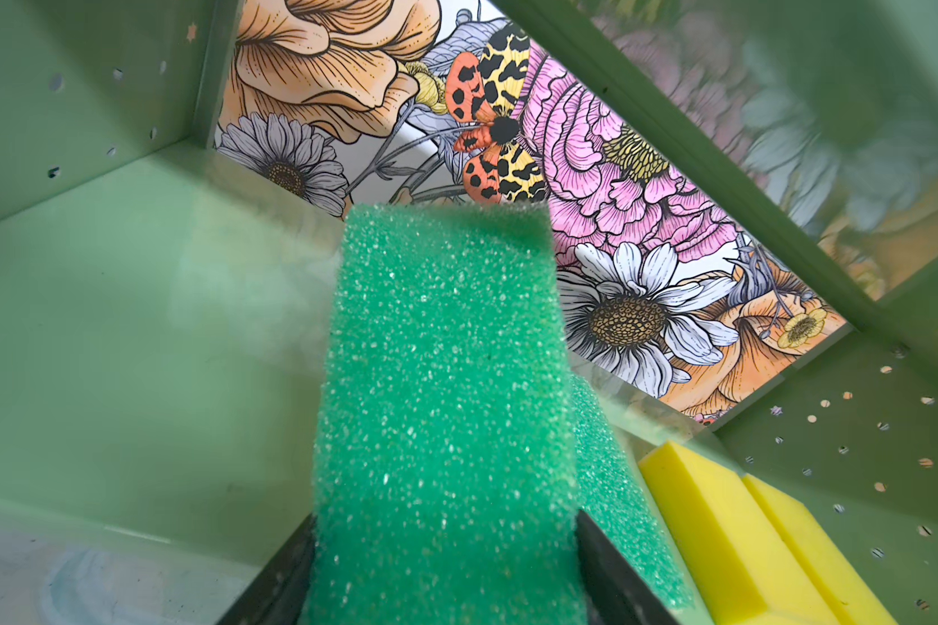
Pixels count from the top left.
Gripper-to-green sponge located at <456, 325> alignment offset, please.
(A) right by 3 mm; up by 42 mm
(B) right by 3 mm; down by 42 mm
A

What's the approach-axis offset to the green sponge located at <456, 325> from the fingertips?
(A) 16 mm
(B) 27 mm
B

